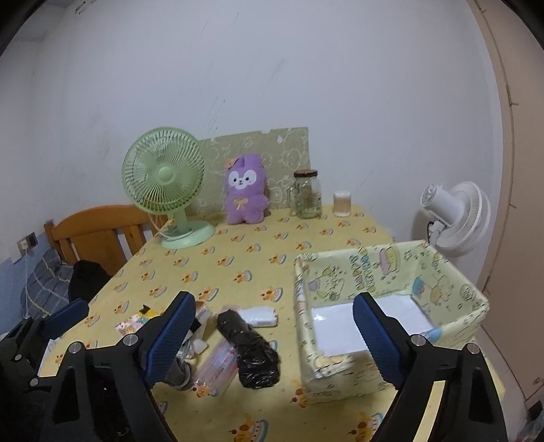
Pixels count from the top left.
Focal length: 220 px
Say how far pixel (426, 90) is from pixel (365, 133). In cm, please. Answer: Around 36.1 cm.
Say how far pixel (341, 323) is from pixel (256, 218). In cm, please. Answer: Around 45.7 cm.
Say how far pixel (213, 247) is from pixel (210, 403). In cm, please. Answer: Around 41.0 cm.
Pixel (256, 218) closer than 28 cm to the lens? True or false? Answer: False.
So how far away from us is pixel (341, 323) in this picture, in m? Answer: Approximately 0.262 m.
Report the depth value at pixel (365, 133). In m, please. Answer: Around 0.675 m.
